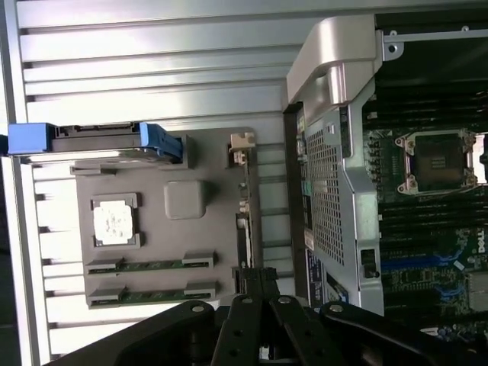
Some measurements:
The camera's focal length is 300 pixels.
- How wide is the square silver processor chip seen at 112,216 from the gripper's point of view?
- 1.8 inches
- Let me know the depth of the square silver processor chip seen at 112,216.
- 13.6 inches
